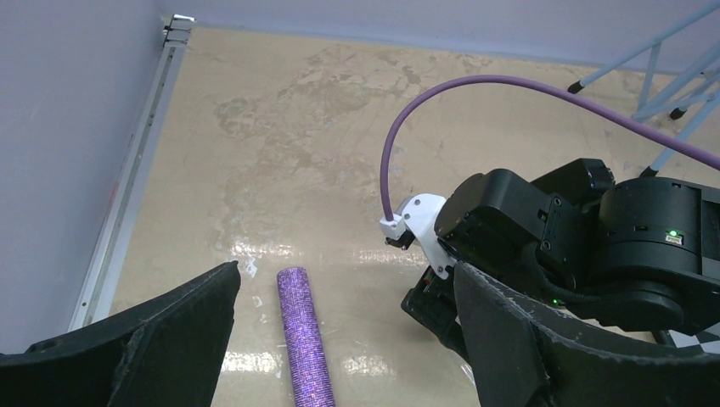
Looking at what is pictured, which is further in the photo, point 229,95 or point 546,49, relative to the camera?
point 546,49

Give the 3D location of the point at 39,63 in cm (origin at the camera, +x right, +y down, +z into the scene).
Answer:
(-34.6, -15.2, 38.3)

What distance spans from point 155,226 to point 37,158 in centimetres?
13.9

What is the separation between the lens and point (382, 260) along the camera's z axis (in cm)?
49.4

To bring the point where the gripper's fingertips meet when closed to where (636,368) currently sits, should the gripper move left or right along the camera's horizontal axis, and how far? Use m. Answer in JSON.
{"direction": "right", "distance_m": 0.045}

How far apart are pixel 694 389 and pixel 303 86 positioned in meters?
0.635

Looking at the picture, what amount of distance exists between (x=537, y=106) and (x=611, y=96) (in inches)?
7.09

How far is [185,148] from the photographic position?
1.743 ft

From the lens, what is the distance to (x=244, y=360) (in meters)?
0.413

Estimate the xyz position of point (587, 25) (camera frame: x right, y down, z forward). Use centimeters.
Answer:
(43.9, -36.0, 71.3)

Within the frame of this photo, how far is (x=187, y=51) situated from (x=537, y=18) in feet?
2.136

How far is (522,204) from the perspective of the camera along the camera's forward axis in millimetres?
233

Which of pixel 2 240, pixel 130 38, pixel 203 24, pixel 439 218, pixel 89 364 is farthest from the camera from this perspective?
pixel 203 24

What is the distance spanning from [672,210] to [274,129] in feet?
1.639

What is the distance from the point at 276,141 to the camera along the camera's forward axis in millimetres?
559

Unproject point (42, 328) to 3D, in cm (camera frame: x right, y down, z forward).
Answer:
(-35.3, 13.3, 39.3)

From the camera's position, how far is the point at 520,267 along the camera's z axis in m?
0.241

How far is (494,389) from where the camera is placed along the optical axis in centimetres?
10.2

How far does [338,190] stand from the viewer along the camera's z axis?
1.755 ft

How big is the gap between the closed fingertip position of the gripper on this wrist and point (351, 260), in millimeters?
343

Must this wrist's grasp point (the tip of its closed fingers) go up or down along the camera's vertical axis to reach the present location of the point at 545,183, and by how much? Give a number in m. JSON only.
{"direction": "up", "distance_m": 0.050}

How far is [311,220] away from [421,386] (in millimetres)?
252

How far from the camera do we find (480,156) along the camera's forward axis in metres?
0.603

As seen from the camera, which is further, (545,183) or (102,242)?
(102,242)

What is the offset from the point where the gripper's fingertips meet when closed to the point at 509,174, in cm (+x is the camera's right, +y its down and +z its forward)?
(10.3, -4.6, 9.2)

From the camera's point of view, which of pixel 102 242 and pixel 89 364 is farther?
pixel 102 242

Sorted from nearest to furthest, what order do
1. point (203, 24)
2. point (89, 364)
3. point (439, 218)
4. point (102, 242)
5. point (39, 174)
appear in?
point (89, 364) → point (439, 218) → point (39, 174) → point (102, 242) → point (203, 24)
